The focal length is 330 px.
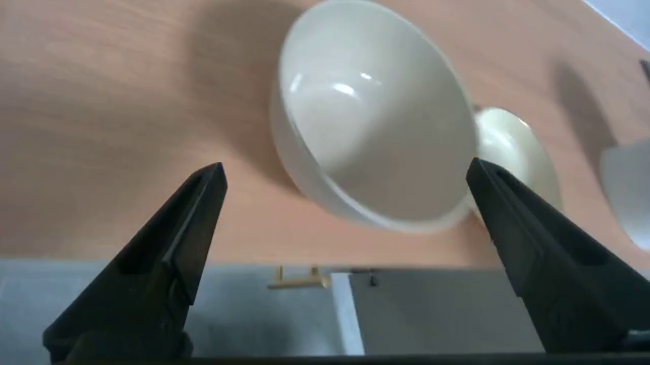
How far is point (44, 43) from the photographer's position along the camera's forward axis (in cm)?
16.4

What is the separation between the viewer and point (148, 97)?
183mm

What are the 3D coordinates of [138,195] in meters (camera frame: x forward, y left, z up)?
(0.164, 0.094, -0.005)

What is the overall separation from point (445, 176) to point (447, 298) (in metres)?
0.54

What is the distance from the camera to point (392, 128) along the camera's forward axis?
247mm

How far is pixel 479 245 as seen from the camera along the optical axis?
0.30 meters

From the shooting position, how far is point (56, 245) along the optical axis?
0.14 meters

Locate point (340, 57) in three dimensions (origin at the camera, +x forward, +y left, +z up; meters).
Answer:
(0.227, -0.010, 0.089)

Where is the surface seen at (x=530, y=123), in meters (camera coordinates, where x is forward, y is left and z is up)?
(0.450, -0.282, 0.087)

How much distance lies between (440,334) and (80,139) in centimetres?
72.4

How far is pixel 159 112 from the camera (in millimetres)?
184

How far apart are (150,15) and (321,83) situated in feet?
0.38

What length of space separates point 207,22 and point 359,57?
0.11m

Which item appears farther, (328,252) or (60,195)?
(328,252)

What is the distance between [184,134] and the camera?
7.36 inches

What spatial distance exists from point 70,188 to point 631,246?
2.231ft

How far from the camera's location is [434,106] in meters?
0.23

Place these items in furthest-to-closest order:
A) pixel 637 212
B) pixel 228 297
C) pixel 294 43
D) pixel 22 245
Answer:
pixel 228 297 → pixel 637 212 → pixel 294 43 → pixel 22 245

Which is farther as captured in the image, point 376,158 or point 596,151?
point 596,151

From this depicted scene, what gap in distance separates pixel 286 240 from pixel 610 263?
153mm

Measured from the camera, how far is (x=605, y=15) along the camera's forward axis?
0.78m

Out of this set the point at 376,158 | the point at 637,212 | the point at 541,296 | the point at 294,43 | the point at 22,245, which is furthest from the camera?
the point at 637,212

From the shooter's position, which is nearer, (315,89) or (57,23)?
(57,23)
